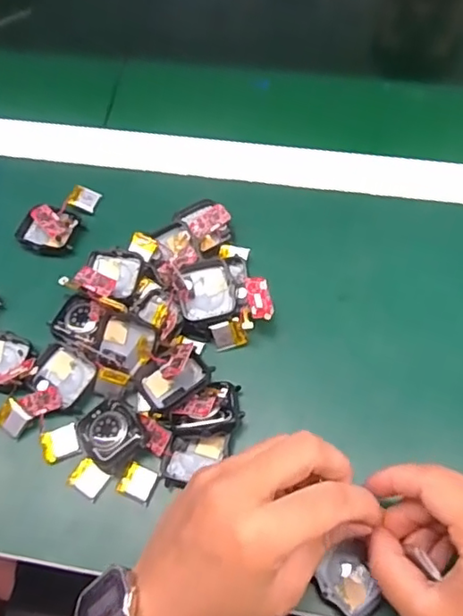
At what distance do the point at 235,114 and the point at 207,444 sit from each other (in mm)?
1127

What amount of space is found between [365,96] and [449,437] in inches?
35.84

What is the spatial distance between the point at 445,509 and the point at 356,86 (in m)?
1.021

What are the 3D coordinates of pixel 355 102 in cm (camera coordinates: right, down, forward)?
(24.7, -40.9, 112.9)

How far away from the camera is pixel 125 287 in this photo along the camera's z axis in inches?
15.91

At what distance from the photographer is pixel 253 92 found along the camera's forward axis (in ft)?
4.265

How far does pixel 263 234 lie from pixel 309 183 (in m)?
0.063

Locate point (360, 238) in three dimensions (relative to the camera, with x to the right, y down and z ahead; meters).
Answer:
(0.097, -0.052, 0.425)

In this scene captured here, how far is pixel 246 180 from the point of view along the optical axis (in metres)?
0.467

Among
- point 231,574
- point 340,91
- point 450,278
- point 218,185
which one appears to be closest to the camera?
point 231,574

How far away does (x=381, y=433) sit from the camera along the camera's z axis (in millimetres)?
372

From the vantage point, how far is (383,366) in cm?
38.8

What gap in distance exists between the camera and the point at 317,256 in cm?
42.2

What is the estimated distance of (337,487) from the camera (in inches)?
10.45

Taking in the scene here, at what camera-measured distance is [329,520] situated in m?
0.256

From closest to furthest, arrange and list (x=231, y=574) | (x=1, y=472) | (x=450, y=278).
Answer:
1. (x=231, y=574)
2. (x=1, y=472)
3. (x=450, y=278)

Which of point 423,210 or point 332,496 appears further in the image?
point 423,210

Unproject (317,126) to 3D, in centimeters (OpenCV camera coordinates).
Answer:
(18.2, -38.1, 119.3)

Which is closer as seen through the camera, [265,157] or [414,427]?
[414,427]

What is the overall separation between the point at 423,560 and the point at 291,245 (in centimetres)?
23.3

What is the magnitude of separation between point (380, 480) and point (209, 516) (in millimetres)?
92

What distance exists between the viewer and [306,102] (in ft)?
3.923

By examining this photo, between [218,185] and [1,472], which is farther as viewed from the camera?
[218,185]
